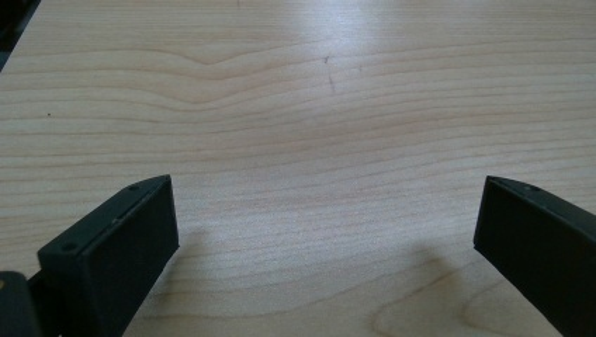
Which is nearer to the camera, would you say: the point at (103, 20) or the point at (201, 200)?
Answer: the point at (201, 200)
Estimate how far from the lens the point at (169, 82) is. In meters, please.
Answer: 0.14 metres
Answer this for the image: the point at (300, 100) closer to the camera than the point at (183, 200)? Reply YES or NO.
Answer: NO
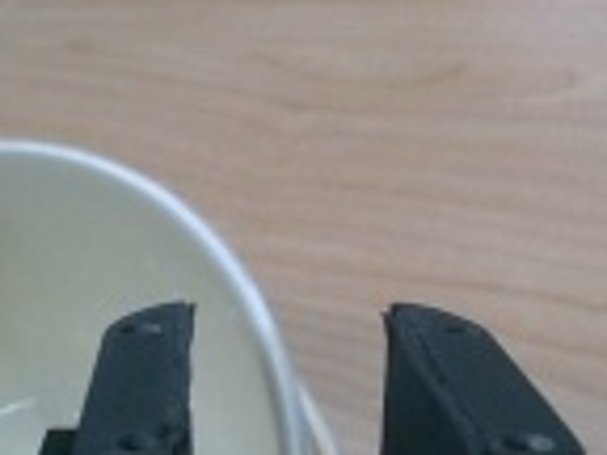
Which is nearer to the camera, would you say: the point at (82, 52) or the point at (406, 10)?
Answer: the point at (406, 10)
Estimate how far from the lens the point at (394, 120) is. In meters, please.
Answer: 0.34 metres
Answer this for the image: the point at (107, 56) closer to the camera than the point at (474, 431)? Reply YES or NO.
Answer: NO
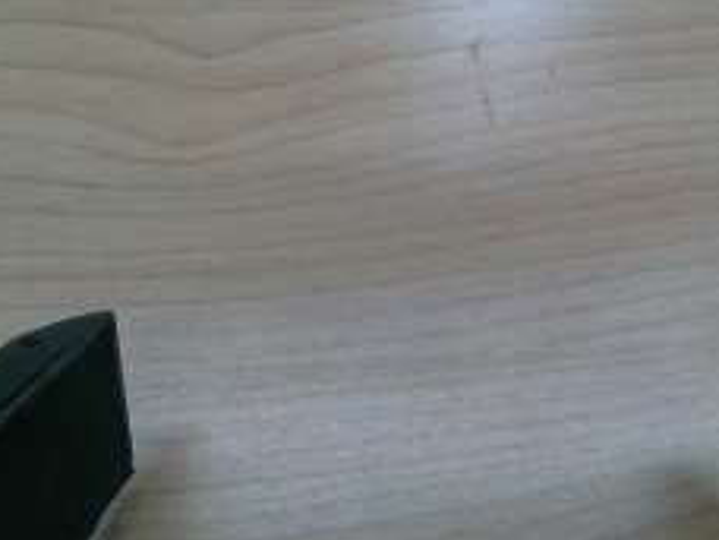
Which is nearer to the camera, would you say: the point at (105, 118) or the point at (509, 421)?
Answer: the point at (509, 421)
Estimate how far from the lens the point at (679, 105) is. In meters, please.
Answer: 0.14 metres
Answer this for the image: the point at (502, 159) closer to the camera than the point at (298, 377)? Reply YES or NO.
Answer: NO
